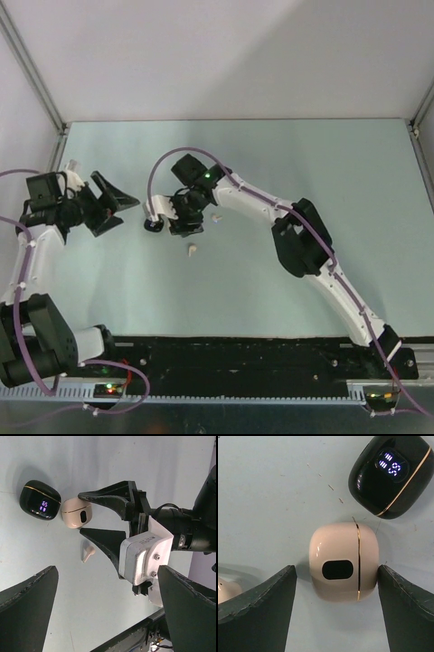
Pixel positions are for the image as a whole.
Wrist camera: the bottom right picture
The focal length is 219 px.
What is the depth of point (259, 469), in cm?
13.4
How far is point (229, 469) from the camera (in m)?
0.131
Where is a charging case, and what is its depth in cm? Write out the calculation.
Location: (341, 568)
Opposite edges: (342, 523), (345, 601)
Apparent span = sqrt((345 - 342)^2 + (601 - 523)^2) = 78 px
True span: about 5.0 cm
Distance from the camera = focal length * true span / apparent span = 219 * 5.0 / 78 = 14.0 cm
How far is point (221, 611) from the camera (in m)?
0.069
